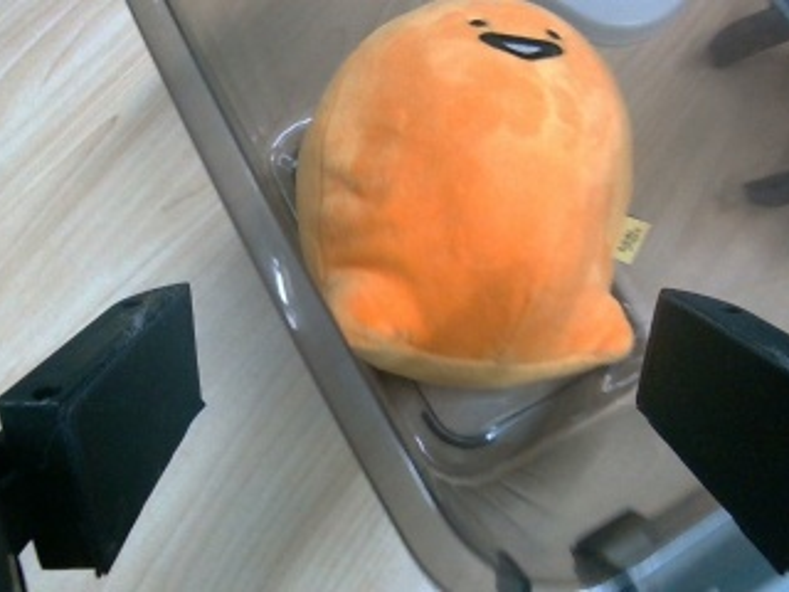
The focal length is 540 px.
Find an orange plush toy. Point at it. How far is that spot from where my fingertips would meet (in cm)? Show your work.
Where the fingertips would meet: pixel (415, 331), depth ≈ 11.4 cm
Orange plush toy: pixel (467, 166), depth ≈ 15.6 cm
Ahead = object depth - fingertip depth = 15.6 - 11.4 = 4.2 cm
Right of the fingertips ≈ 1.9 cm
Down from the fingertips ≈ -4.5 cm
Straight-line distance = √(ahead² + right² + down²) = √(4.2² + 1.9² + (-4.5)²) = 6.4 cm
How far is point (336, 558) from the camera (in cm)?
22.6
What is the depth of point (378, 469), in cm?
11.2
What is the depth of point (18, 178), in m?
0.273
